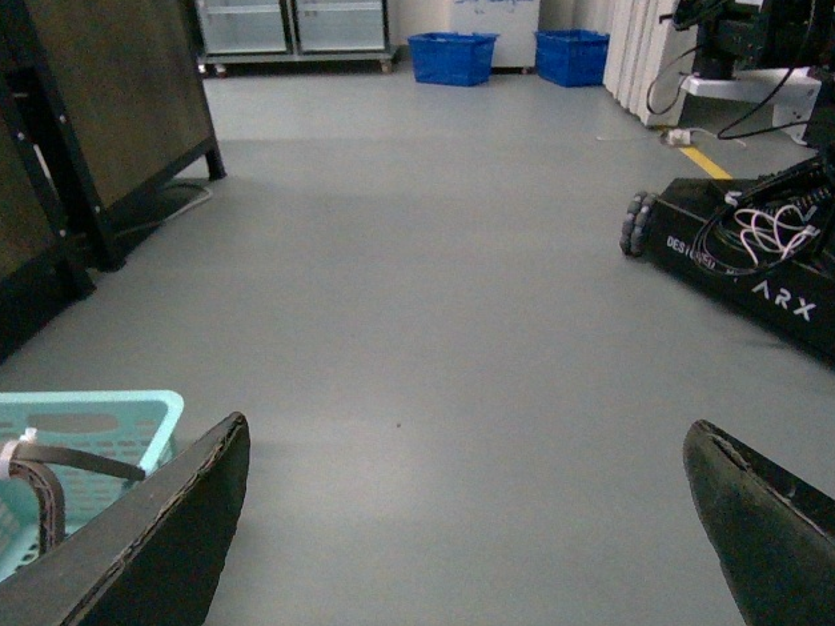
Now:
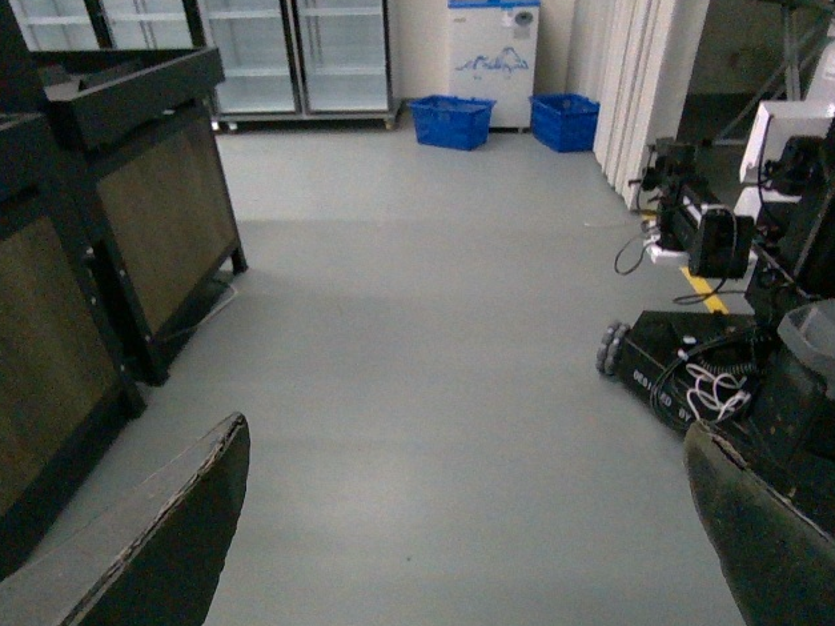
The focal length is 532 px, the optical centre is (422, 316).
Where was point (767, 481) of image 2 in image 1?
on the gripper
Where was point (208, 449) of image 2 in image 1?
on the gripper
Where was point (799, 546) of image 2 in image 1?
on the gripper
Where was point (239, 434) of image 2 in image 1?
on the gripper
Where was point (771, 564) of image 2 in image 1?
on the gripper
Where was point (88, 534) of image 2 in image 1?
on the gripper
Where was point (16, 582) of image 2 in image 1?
on the gripper
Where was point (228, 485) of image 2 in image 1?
on the gripper
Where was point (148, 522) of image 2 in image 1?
on the gripper
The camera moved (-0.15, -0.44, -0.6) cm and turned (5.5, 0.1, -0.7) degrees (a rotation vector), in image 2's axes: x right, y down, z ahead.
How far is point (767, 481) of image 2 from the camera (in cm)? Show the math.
Same point in image 1: it moves with the camera, so can't triangulate
Depth ≈ 7.9 cm
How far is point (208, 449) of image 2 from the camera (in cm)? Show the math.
Same point in image 1: it moves with the camera, so can't triangulate
Depth ≈ 8.5 cm
